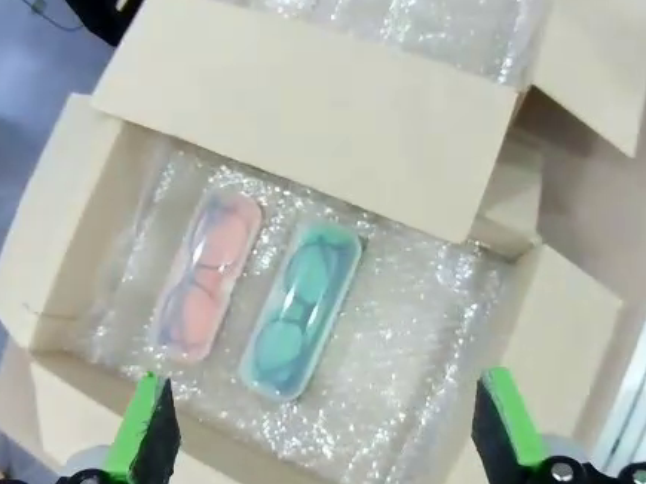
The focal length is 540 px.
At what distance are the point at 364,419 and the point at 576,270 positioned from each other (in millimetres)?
220

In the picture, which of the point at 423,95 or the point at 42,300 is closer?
the point at 423,95

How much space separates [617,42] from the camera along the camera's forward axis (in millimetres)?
400

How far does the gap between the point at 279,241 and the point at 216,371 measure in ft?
0.447

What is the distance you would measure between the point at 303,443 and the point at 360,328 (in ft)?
0.379

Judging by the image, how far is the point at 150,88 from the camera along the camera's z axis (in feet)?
1.436

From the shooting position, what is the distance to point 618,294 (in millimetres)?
440

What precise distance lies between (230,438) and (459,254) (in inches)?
10.41

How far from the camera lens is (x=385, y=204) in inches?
15.85

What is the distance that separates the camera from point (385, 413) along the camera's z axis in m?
0.454

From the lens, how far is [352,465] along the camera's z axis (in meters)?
0.453

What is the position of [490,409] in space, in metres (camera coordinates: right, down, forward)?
(0.040, 0.040, 0.120)

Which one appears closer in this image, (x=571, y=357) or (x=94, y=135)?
(x=571, y=357)

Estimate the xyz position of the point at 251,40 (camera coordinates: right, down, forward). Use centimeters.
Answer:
(-5.9, -16.9, 42.8)

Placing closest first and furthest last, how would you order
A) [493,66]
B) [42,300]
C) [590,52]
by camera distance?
[590,52]
[42,300]
[493,66]

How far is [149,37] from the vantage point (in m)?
0.449

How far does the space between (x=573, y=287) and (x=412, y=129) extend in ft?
0.578

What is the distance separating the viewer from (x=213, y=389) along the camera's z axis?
48.3cm

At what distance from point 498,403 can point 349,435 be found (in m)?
0.366

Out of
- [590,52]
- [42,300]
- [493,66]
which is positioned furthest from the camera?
[493,66]

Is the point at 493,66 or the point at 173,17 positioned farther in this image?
the point at 493,66

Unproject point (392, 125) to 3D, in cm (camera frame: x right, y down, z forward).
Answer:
(5.4, -8.9, 40.5)

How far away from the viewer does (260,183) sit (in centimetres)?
50.4
